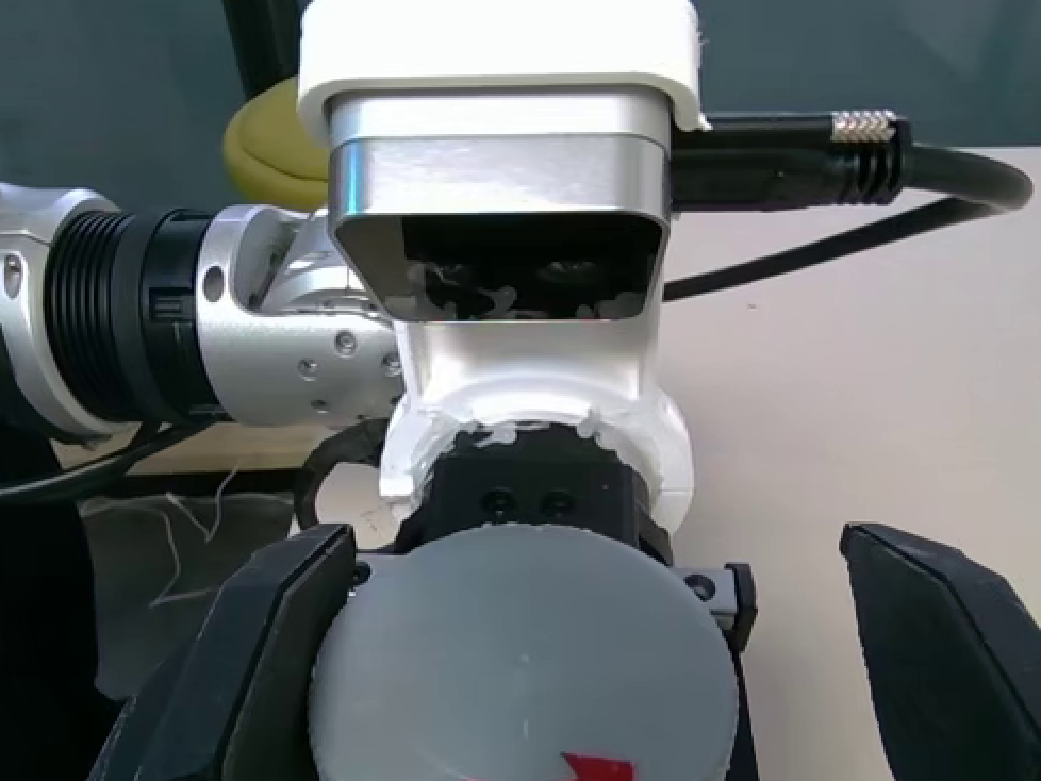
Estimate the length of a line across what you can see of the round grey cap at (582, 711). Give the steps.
Real span ≈ 5.0 cm
Opposite edges: (310, 726), (738, 704)
Span in pixels = sqrt((738 - 310)^2 + (726 - 704)^2) = 429 px
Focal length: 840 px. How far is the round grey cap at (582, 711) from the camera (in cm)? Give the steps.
Depth = focal length * real span / span in pixels = 840 * 5.0 / 429 = 9.8 cm
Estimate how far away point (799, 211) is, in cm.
57.5
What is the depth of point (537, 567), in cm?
11.3
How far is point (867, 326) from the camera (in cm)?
47.5
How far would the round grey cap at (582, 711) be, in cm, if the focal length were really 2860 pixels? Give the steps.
Depth = focal length * real span / span in pixels = 2860 * 5.0 / 429 = 33.3 cm
